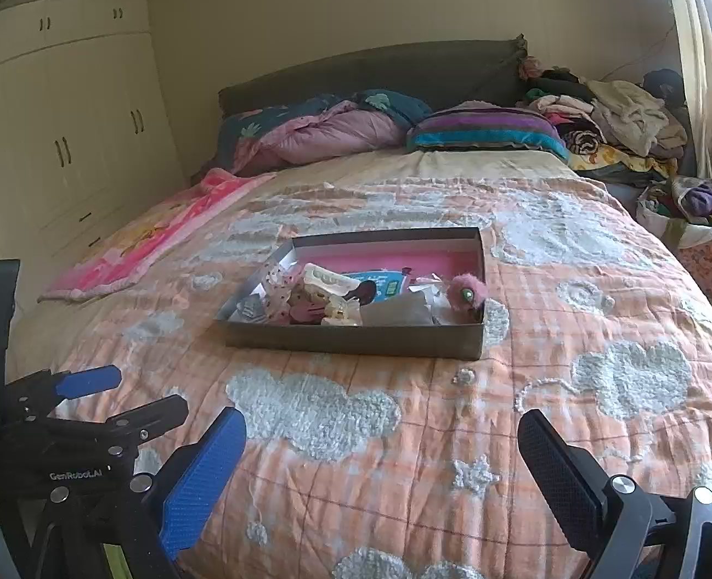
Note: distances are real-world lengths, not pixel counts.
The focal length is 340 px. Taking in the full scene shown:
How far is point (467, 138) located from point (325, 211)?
748 millimetres

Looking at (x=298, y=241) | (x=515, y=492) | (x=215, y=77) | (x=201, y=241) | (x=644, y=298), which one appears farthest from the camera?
(x=215, y=77)

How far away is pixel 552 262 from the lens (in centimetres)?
40.8

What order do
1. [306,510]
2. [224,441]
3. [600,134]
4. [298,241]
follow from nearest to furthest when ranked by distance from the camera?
1. [224,441]
2. [306,510]
3. [298,241]
4. [600,134]

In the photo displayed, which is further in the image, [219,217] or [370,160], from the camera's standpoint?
[370,160]

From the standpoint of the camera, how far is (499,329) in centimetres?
32.0

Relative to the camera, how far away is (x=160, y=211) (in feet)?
4.480

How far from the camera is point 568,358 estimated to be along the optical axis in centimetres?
26.6

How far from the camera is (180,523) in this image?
6.1 centimetres

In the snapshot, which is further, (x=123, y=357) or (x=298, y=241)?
(x=298, y=241)

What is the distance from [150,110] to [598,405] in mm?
3305

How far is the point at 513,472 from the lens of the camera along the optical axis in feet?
0.641

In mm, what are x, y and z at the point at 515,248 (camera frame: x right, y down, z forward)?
(234, -65, 456)

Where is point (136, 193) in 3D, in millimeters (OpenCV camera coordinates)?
(-1794, -814, 2244)

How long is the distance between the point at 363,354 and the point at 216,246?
1.733 feet

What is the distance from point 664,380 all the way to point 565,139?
147.5cm

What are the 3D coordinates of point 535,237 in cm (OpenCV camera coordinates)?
(28.4, -8.8, 48.0)

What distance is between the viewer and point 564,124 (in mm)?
1245

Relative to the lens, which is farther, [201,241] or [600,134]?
[600,134]

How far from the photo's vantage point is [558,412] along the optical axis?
8.84 inches

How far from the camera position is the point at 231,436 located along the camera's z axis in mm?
101

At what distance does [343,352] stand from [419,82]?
6.662 ft

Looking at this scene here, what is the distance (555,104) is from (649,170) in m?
0.582
